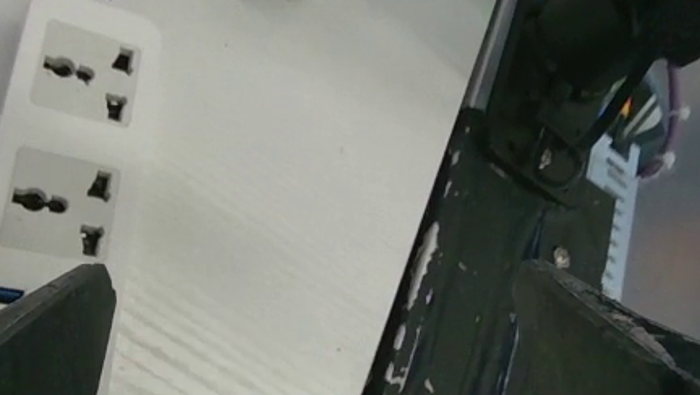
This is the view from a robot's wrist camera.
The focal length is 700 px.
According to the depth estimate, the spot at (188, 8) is 0.306 m from the camera.
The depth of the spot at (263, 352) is 0.277 m.
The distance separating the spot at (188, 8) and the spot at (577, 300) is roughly 0.240 m.
